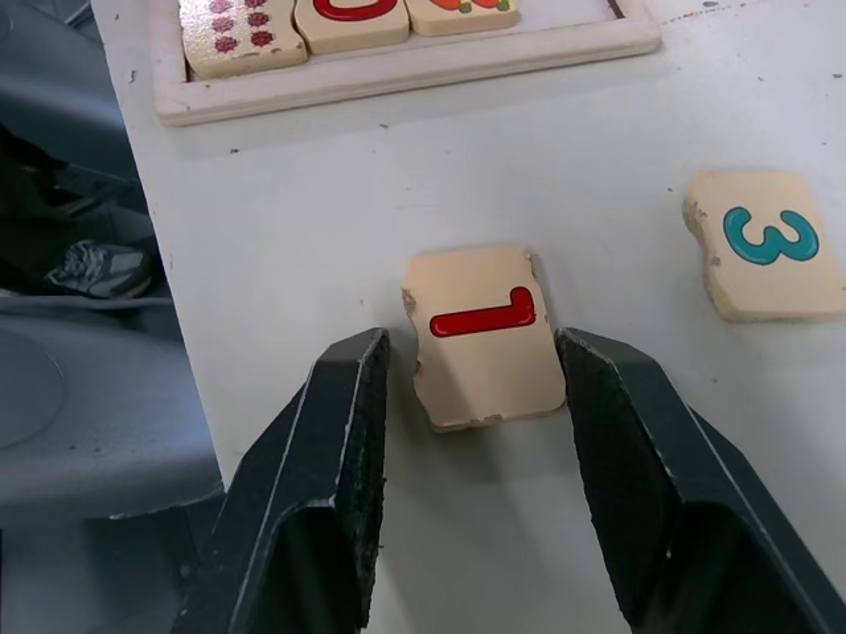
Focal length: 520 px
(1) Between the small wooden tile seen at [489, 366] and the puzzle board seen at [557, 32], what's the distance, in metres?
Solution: approximately 0.089 m
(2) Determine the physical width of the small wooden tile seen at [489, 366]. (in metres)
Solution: approximately 0.026 m
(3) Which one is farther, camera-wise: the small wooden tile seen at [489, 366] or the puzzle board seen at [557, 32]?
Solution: the puzzle board
